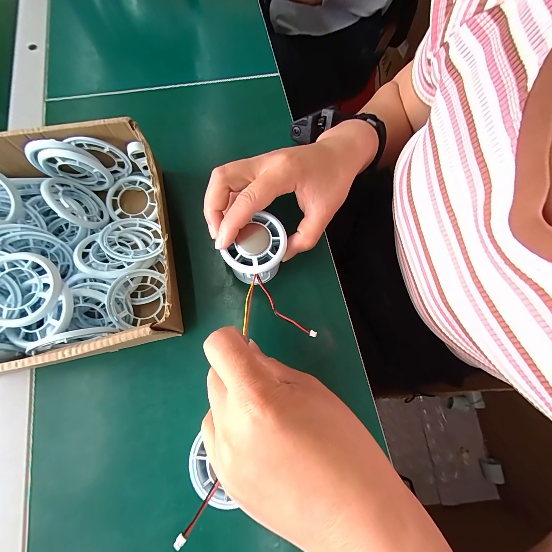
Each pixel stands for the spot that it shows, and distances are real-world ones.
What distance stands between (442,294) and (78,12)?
2.393 feet

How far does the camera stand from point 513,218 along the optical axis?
0.503 feet

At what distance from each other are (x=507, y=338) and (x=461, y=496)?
101.0 cm

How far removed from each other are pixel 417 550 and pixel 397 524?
0.044 feet

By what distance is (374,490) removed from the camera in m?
0.119

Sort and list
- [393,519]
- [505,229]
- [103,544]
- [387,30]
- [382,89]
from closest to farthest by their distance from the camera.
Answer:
[393,519] → [505,229] → [103,544] → [382,89] → [387,30]

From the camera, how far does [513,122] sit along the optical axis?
0.158 meters

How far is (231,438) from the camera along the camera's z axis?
4.72 inches

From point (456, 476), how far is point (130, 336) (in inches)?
43.89

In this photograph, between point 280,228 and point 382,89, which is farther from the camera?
point 382,89

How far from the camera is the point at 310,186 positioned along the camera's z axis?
0.217m

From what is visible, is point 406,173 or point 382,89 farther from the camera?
point 382,89

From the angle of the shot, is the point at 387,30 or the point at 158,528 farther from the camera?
the point at 387,30

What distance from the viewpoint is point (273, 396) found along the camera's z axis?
124mm

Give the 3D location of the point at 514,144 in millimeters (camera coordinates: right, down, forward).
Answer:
(148, -82, 160)

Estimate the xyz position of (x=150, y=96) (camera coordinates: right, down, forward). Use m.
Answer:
(-0.167, -0.239, 0.342)

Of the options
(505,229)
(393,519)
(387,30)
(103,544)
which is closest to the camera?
(393,519)

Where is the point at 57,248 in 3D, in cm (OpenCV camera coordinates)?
(-19.4, -2.4, 22.8)

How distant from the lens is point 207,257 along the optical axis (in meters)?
0.275

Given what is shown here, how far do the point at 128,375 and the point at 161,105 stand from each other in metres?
0.354

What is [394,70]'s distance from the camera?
1.074m

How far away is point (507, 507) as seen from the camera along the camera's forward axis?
0.777 m

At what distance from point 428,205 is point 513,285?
0.090 meters
